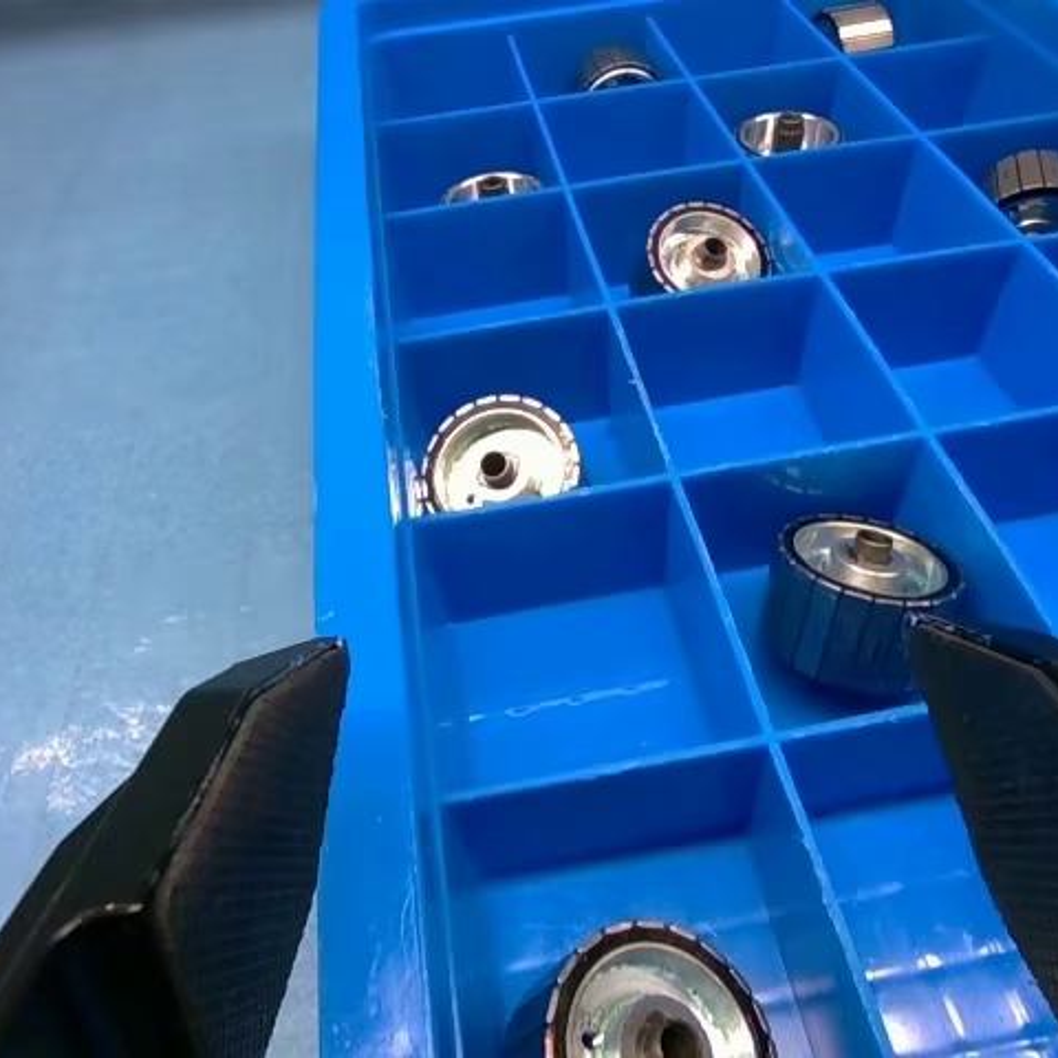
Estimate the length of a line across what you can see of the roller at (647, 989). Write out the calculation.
Actual size ≈ 2.8 cm
Endpoints: (554, 989), (748, 989)
Apparent size = 748 − 554 = 194 px
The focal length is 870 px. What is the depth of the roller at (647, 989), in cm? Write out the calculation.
Depth = focal length × actual size / apparent size = 870 × 2.8 / 194 = 12.6 cm
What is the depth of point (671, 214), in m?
0.234
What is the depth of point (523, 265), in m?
0.253
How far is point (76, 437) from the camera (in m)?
0.248
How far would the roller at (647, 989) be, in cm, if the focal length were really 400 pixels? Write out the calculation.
Depth = focal length × actual size / apparent size = 400 × 2.8 / 194 = 5.8 cm
